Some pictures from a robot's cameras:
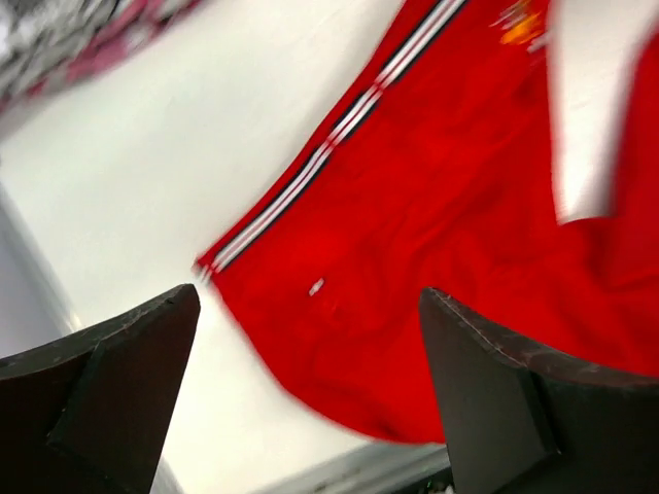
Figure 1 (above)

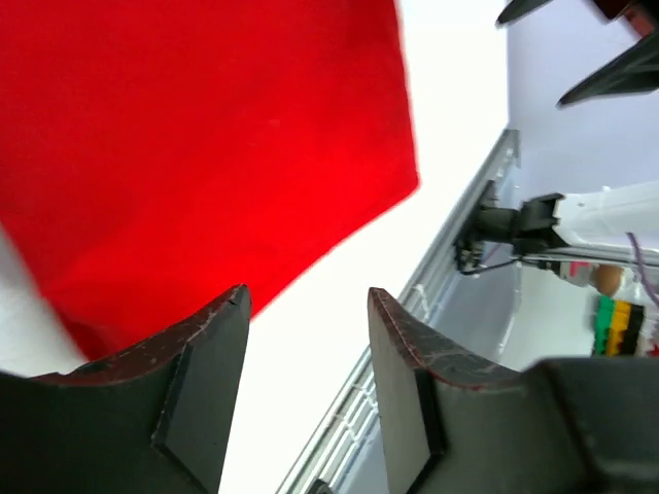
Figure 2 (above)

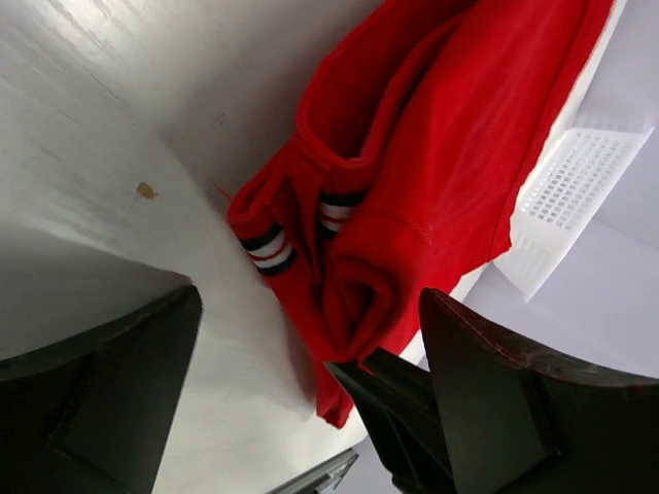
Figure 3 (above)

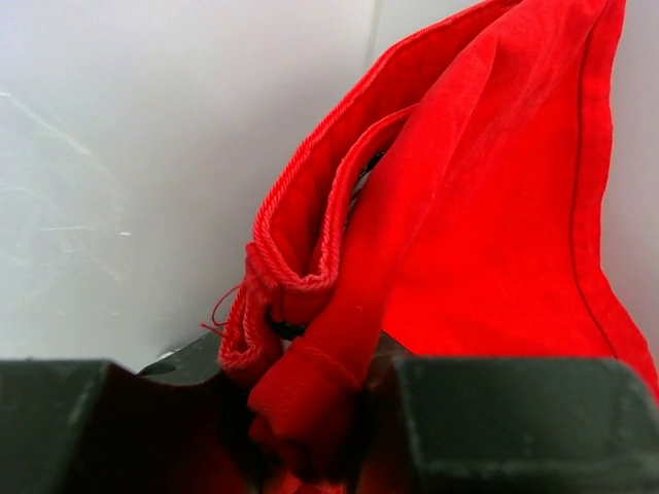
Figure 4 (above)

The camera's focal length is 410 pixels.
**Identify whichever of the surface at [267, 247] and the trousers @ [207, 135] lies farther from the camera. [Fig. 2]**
the surface at [267, 247]

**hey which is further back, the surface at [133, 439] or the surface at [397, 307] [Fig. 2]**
the surface at [397, 307]

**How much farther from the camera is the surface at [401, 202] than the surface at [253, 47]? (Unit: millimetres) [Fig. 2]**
around 203 millimetres

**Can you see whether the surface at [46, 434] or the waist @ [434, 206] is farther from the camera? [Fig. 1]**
the waist @ [434, 206]

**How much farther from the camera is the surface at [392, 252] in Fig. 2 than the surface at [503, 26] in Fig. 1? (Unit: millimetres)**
180 millimetres

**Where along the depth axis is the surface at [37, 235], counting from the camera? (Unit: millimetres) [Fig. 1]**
around 436 millimetres

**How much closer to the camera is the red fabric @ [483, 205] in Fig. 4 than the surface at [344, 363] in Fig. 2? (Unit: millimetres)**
210 millimetres

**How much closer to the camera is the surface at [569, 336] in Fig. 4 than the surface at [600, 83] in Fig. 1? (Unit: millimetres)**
129 millimetres

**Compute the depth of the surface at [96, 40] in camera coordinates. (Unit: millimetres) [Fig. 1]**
around 377 millimetres

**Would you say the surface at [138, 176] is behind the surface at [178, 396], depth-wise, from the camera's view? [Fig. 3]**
no

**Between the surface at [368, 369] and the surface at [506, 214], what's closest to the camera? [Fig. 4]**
the surface at [368, 369]

